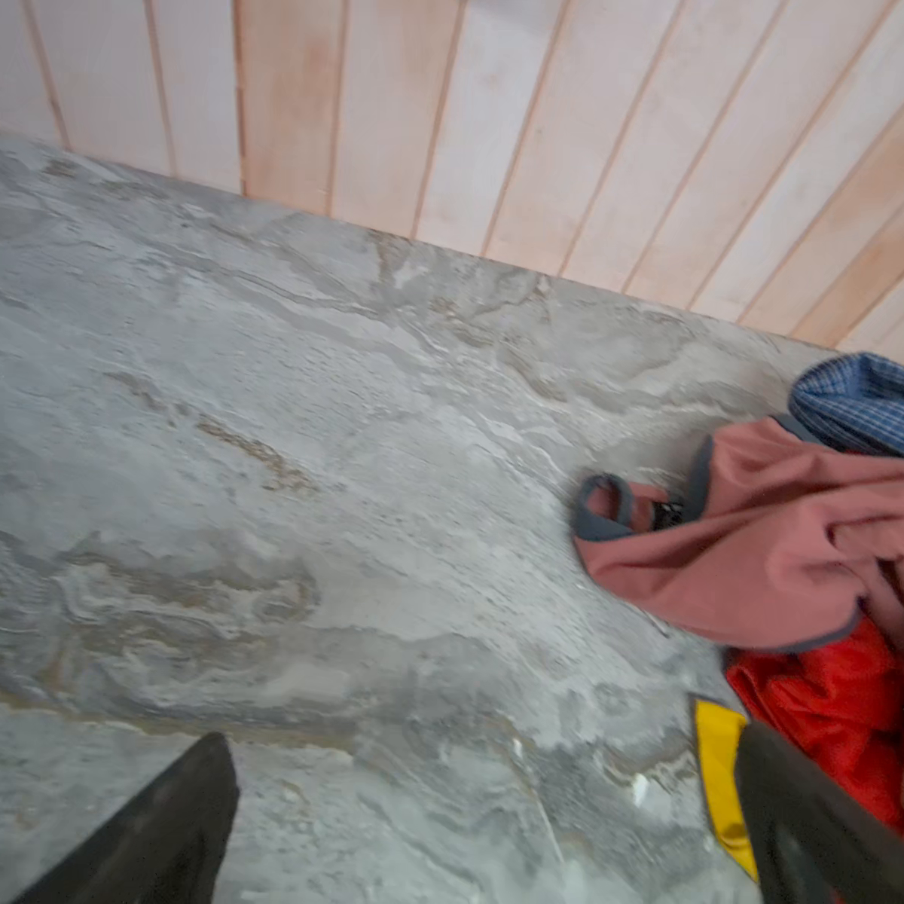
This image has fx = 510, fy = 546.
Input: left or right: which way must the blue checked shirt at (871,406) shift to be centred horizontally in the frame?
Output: Left
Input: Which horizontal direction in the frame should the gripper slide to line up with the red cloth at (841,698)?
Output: Right
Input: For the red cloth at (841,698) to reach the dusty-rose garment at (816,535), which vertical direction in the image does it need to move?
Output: Up
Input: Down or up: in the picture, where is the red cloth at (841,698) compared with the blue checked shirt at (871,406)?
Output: Down
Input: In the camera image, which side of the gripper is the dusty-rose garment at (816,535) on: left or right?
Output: Right
